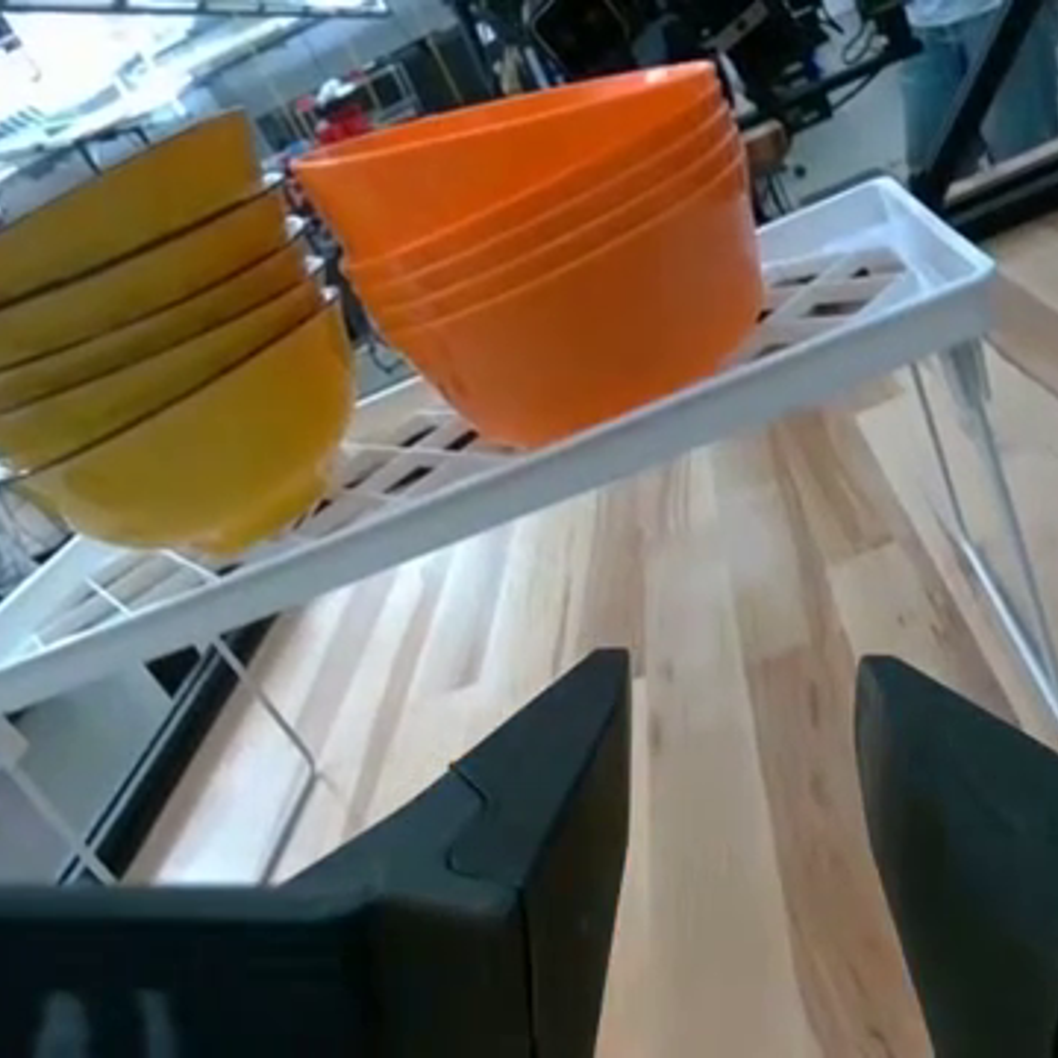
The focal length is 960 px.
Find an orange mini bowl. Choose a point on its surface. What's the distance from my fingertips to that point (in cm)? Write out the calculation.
Where the fingertips would meet: at (763, 705), depth ≈ 11.0 cm
Orange mini bowl: at (618, 327), depth ≈ 24.4 cm
Forward = object depth − fingertip depth = 24.4 − 11.0 = 13.4 cm
Right of the fingertips ≈ -2.5 cm
Down from the fingertips ≈ -7.3 cm
Distance = √(forward² + right² + down²) = √(13.4² + (-2.5)² + (-7.3)²) = 15.5 cm
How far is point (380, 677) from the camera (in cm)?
52.1
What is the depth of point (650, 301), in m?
0.244
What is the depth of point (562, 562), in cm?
54.5
